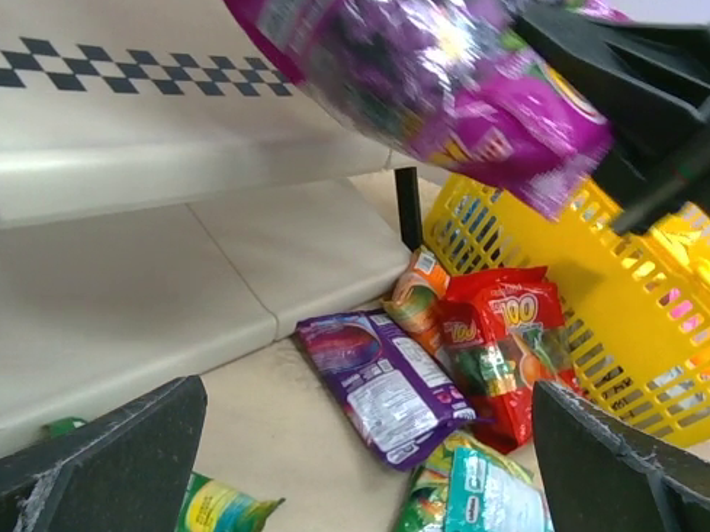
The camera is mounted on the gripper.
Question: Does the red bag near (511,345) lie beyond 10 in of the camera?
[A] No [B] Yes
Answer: B

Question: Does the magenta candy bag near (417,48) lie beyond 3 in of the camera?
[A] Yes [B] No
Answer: A

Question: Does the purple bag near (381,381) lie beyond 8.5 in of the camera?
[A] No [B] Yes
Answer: B

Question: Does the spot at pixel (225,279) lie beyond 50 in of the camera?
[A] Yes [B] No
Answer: B

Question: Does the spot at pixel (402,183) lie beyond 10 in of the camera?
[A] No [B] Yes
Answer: B

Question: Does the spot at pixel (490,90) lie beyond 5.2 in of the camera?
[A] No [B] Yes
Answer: B

